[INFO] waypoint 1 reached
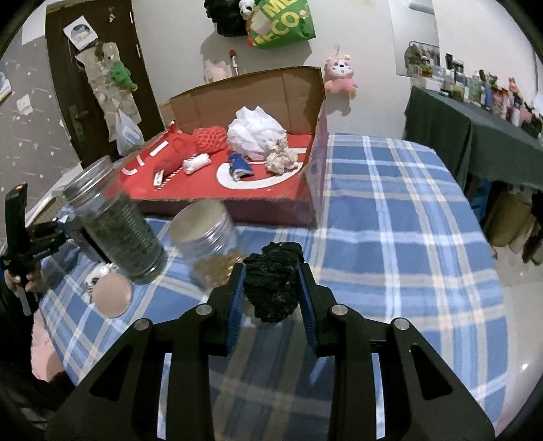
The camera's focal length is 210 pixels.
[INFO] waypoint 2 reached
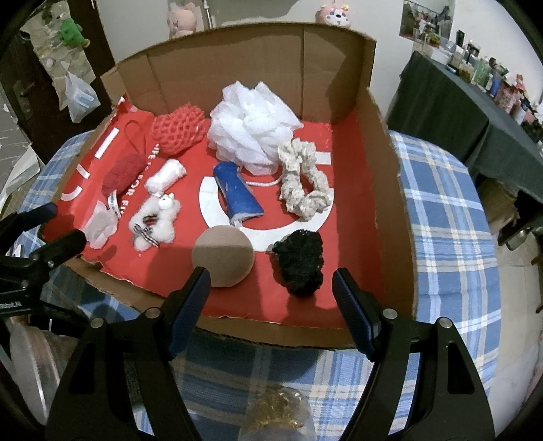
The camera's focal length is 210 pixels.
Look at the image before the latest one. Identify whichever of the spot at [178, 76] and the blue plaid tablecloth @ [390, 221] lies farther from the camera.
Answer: The spot at [178, 76].
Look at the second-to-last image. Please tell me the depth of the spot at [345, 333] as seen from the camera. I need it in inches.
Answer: Approximately 2.4 inches.
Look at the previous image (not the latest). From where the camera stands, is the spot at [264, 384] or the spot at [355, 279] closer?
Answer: I'd say the spot at [264, 384].
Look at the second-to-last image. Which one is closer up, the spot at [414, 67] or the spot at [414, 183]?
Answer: The spot at [414, 183] is closer.
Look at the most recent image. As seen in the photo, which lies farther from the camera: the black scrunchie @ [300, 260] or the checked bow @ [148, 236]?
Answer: I'd go with the checked bow.
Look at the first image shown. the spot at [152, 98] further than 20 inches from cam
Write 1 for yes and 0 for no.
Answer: 1
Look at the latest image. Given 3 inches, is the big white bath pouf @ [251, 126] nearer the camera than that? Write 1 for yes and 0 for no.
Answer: 0
